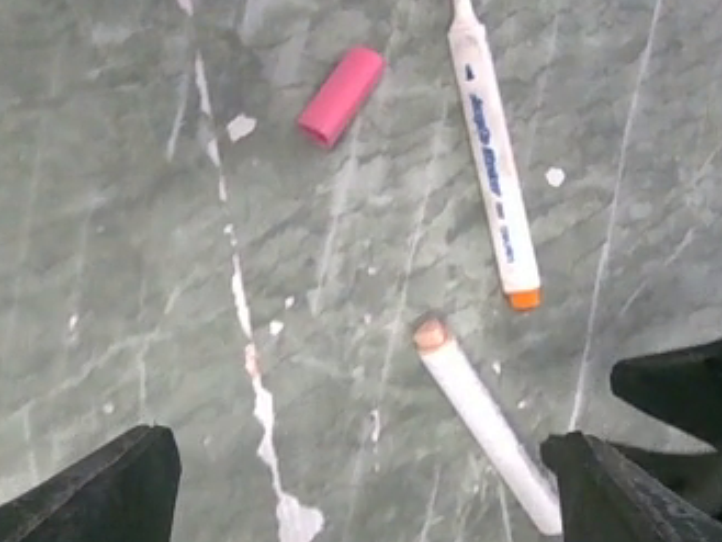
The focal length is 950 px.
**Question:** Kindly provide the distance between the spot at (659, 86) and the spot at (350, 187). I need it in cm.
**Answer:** 12.8cm

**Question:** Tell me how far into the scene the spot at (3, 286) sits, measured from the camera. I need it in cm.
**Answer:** 25.8cm

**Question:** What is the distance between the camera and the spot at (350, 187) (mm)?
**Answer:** 297mm

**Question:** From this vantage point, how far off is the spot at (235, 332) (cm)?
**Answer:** 28.5cm

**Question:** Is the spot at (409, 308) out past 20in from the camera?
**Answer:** No

